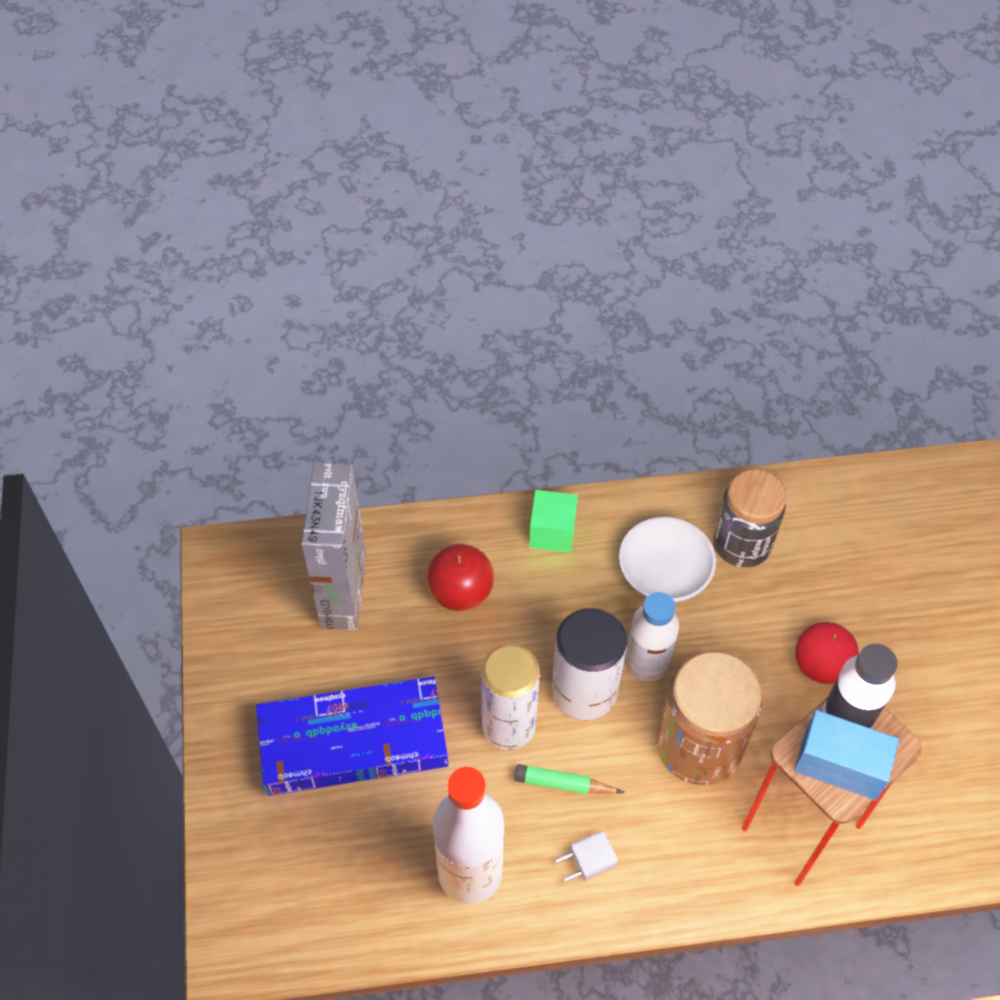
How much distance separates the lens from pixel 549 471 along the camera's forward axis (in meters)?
2.62

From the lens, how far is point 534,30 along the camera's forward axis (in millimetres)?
3274

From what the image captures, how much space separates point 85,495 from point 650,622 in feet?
5.17

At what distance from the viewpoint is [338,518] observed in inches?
50.80

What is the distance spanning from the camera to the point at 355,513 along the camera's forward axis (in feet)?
4.47

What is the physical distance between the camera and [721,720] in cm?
123.3

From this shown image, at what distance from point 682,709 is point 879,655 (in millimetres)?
220

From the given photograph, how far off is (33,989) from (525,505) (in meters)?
0.68

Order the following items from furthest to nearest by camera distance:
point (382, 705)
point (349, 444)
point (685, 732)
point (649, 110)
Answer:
point (649, 110), point (349, 444), point (382, 705), point (685, 732)

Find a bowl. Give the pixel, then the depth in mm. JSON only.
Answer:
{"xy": [667, 558], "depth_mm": 1468}

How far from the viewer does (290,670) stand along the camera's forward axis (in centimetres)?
140.2

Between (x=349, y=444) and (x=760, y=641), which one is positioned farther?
(x=349, y=444)

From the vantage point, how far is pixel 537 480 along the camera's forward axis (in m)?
2.61

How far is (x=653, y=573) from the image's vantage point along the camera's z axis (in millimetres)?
1459

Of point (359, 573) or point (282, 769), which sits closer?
point (282, 769)

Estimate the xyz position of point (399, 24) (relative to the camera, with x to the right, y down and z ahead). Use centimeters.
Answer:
(-23.8, -112.6, 328.3)

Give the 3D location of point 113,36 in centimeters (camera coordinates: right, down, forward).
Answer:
(-90.7, -108.8, 325.4)

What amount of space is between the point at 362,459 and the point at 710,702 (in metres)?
1.48
